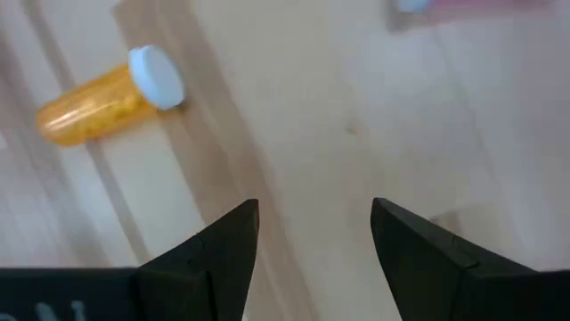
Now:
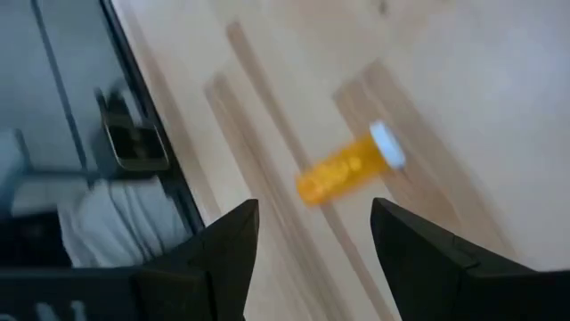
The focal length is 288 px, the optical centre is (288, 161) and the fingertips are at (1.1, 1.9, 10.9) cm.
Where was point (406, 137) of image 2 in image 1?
[189, 71]
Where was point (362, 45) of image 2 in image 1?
out of view
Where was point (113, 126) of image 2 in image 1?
out of view
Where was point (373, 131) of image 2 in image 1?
[133, 57]
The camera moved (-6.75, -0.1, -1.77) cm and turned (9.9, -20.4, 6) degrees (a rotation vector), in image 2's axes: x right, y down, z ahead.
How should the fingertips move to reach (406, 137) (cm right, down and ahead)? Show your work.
Match in image 1: (189, 71)
Lens distortion: small
Without the rotation = (189, 71) rotated by (-9.9, 20.4, -6) degrees = (291, 132)
Disparity in x = 291 - 406 = -115 px
Pixels from centre = 291 - 288 = 3 px
Depth = (focal length × move right - pixels from centre × move ahead) / disparity = (288 × (-6.75) - 3 × (-1.77)) / (-115) = (-1944 - (-5.31)) / (-115) = -1938.69 / (-115) = 16.9 cm
Right of the camera = (x - centre x) × depth / focal length = (406 - 288) × 16.9 / 288 = 6.9 cm
Down from the camera = (y - centre y) × depth / focal length = (137 - 161) × 16.9 / 288 = -1.4 cm
From the fingertips = (right, down, depth) - fingertips = (6.9, -1.4, 16.9) - (1.1, 1.9, 10.9) = (5.8, -3.3, 6.0) cm
Would the fingertips close on that exact spot? no
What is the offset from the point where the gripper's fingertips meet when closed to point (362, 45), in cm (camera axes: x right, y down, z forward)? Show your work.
Match in image 1: out of view, so can't triangulate
Estimated depth ≈ 17.9 cm
Right of the camera = (x - centre x) × depth / focal length = (362 - 288) × 17.9 / 288 = 4.6 cm
Down from the camera = (y - centre y) × depth / focal length = (45 - 161) × 17.9 / 288 = -7.2 cm
From the fingertips = (right, down, depth) - fingertips = (4.6, -7.2, 17.9) - (1.1, 1.9, 10.9) = (3.5, -9.1, 7.0) cm
Would the fingertips close on that exact spot? no
